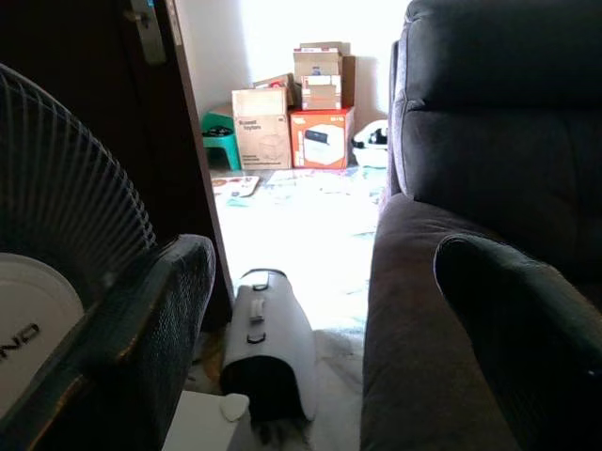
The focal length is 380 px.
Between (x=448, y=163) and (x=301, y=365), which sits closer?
(x=448, y=163)

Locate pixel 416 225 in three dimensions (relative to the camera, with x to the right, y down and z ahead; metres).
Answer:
(0.206, 0.005, 0.684)

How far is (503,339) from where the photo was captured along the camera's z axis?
74 mm

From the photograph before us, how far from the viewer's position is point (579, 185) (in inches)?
26.19

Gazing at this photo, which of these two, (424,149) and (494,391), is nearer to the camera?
(494,391)

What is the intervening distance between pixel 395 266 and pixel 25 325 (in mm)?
474

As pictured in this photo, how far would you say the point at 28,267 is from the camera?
0.212 m

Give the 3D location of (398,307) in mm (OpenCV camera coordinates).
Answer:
(122, 107, 481)

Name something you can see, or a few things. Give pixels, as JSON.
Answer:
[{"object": "green stool", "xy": [221, 140]}]

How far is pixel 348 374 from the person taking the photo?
1.065 m

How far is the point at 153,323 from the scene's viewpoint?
2.46 inches

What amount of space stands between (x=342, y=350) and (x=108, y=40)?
103.2 centimetres

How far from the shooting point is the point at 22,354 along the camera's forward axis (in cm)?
20.5

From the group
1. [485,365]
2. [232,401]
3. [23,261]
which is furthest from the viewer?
[232,401]

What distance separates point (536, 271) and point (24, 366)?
0.809 ft

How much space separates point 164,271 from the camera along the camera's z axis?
0.072 m

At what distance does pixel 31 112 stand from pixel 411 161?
25.48 inches

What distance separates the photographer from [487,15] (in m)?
0.647
